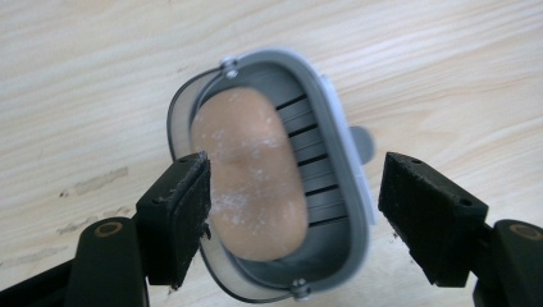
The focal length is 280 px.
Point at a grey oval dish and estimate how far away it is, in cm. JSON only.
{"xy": [333, 147], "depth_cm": 13.5}
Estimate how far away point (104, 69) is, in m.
0.200
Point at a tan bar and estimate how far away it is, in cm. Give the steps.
Position in the image: (250, 173)
Endpoints: (229, 90), (269, 259)
Size in pixels = sqrt((269 - 229)^2 + (259 - 90)^2) = 174 px
Actual size: about 9.5 cm
Depth = focal length * actual size / size in pixels = 280 * 9.5 / 174 = 15.3 cm
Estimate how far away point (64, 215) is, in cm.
19.4
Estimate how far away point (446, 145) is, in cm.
19.6
